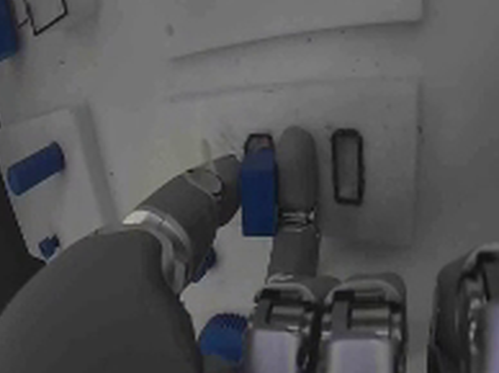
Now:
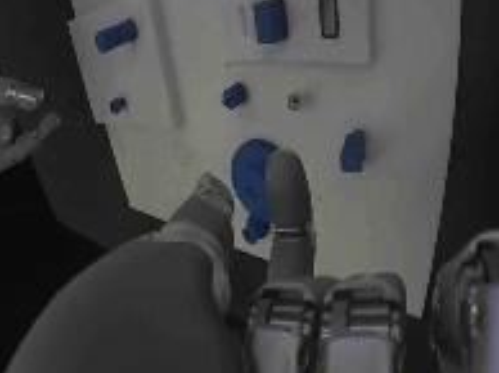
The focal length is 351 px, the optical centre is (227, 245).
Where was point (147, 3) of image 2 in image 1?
[75, 124]
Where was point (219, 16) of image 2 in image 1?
[173, 155]
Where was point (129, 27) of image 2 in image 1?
[54, 154]
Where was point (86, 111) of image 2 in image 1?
[22, 235]
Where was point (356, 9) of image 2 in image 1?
[394, 163]
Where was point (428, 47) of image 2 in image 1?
[498, 221]
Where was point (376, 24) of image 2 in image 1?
[421, 184]
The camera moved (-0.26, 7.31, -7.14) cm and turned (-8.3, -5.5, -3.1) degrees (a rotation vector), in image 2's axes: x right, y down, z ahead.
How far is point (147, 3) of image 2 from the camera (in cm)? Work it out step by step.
Match in image 1: (75, 124)
Lens distortion: too large to triangulate
Depth ≈ 26.7 cm
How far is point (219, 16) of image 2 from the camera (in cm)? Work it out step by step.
Match in image 1: (173, 155)
Lens distortion: too large to triangulate
Depth ≈ 23.6 cm
